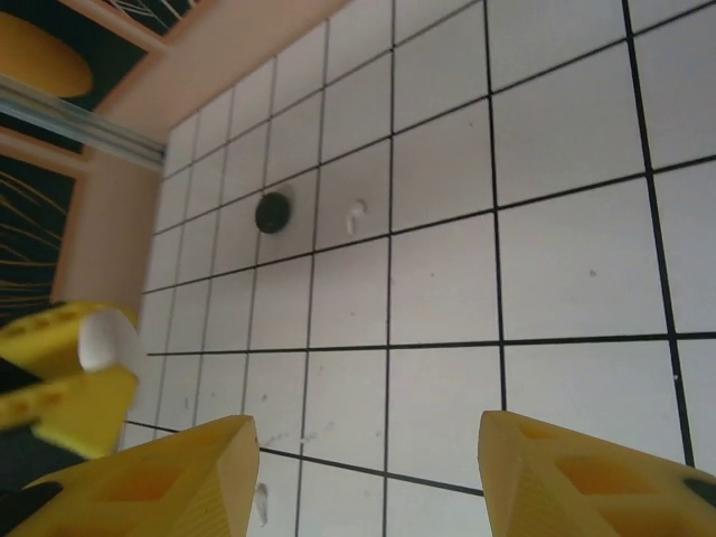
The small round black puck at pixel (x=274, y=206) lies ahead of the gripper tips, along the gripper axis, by forty-one centimetres.
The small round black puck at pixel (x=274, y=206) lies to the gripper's left.
